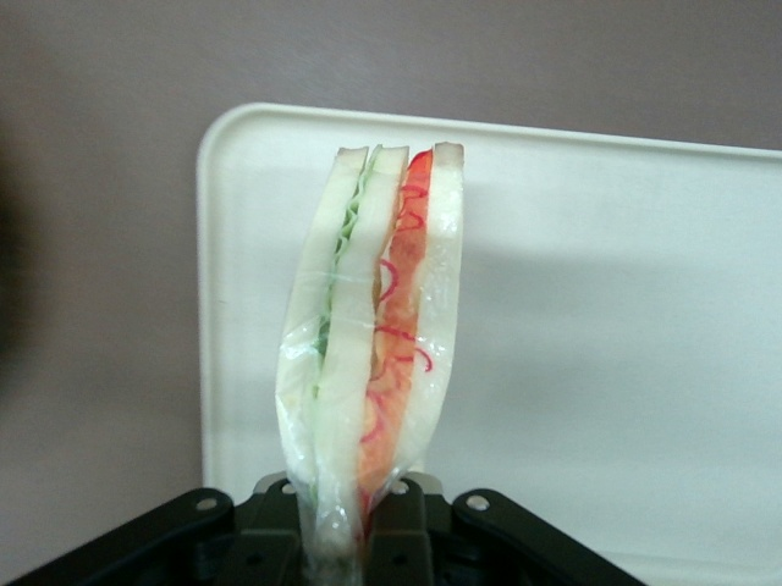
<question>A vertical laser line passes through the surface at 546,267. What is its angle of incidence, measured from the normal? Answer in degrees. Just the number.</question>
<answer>0</answer>
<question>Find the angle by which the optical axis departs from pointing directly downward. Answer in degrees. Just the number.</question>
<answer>14</answer>
